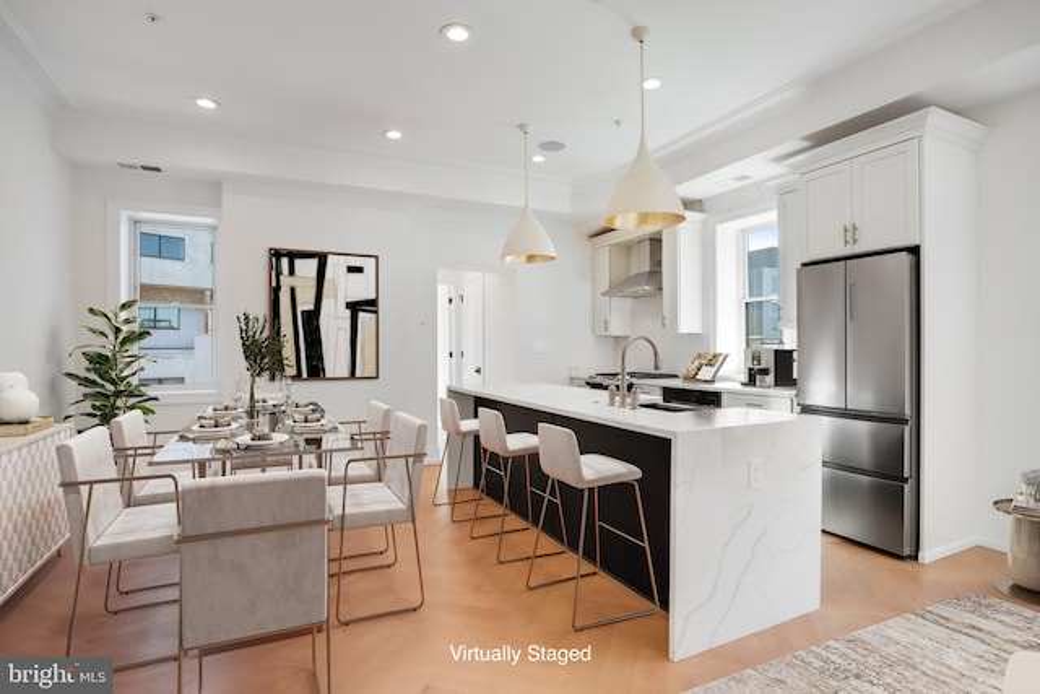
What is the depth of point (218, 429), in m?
2.947
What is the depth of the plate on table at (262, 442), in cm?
258.2
